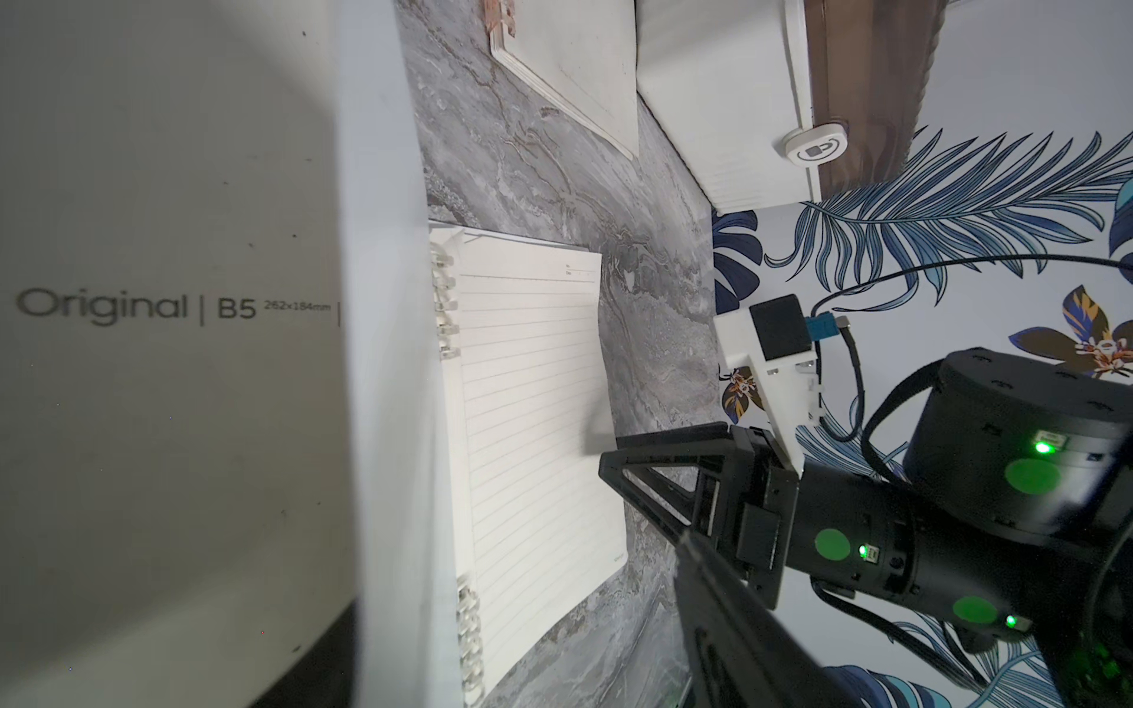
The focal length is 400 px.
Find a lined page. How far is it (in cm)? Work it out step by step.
Pixel: (549, 517)
Endpoints: (529, 243), (554, 623)
Size in pixels = √((554 − 529)² + (623 − 243)²) = 381 px
Actual size ≈ 21.4 cm
Distance = focal length × actual size ÷ size in pixels = 400 × 21.4 ÷ 381 = 22.5 cm
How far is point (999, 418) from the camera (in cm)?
17.2
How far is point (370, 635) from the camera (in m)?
0.063
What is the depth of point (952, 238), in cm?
49.4
